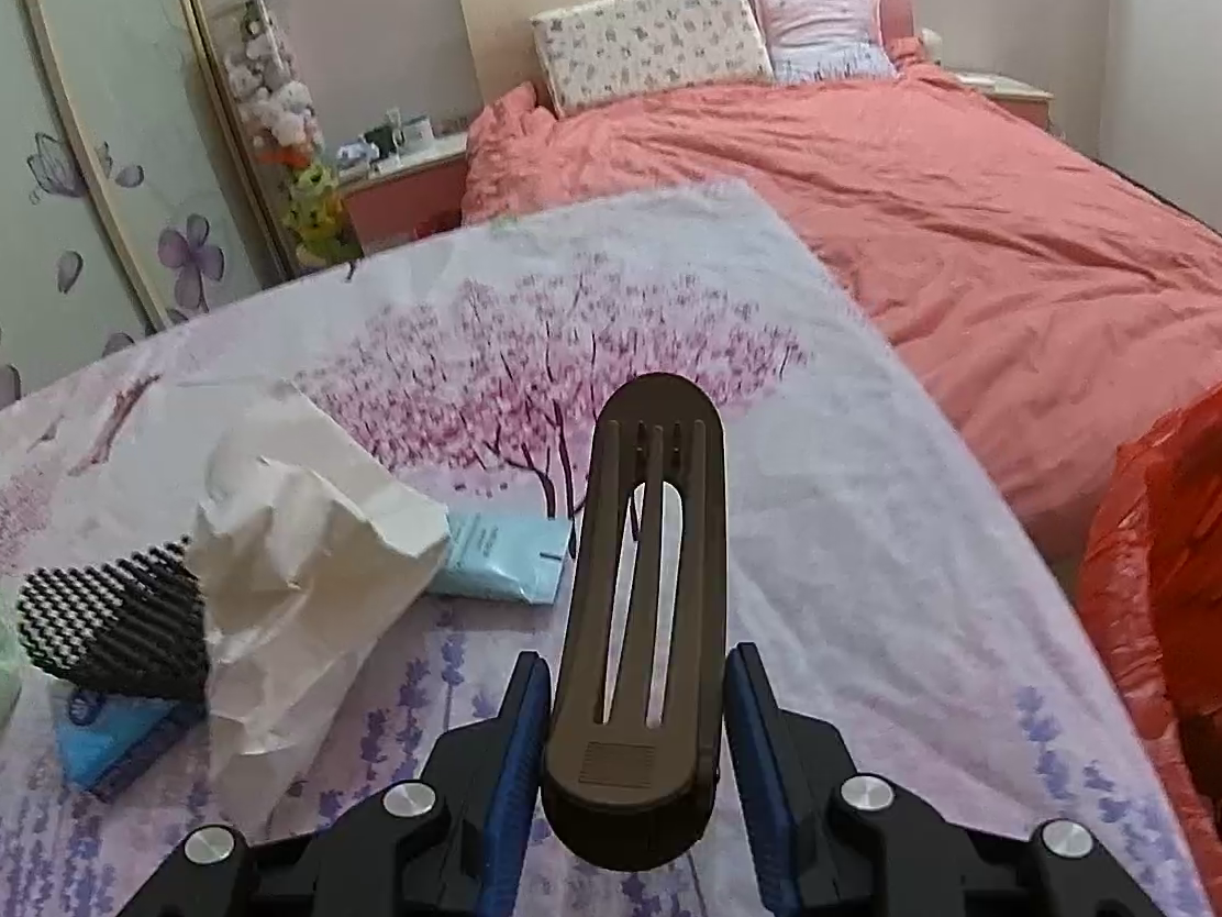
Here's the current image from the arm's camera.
distance from camera to the dark brown slotted plastic clip seen at 626,784 (centimetres)? Leave out the unit.
=> 8.9
What gripper opening do I need for the dark brown slotted plastic clip seen at 626,784 (centimetres)? Leave out the unit.
=> 2.7
